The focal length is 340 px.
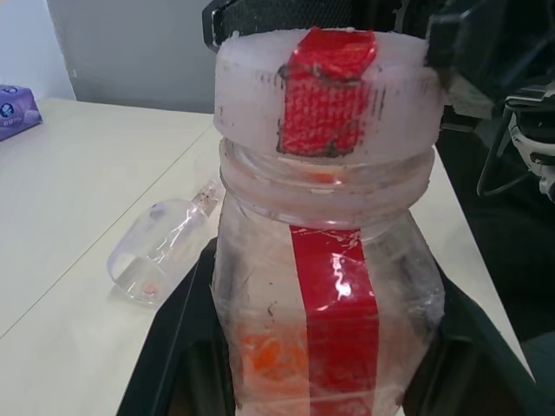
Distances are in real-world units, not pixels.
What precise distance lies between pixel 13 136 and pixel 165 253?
1.561 feet

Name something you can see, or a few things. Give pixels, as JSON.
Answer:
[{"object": "clear wine glass", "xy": [166, 246]}]

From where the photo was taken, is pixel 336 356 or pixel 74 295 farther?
pixel 74 295

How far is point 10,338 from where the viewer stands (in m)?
0.25

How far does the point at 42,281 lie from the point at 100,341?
0.10 meters

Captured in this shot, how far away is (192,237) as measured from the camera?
12.83 inches

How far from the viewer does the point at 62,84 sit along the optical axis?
0.78 meters

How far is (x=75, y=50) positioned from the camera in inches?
29.87

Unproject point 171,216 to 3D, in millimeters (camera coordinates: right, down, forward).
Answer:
(-104, 8, 317)

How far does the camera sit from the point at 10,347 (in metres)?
0.25

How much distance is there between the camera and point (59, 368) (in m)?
0.23

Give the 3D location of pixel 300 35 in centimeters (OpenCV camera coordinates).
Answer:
(0.3, -3.2, 6.2)

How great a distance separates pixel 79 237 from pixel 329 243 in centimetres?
36.9

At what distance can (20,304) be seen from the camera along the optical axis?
0.28m

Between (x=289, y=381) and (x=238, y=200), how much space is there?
0.115ft

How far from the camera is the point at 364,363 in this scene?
0.197 ft

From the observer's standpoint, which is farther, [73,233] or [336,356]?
[73,233]
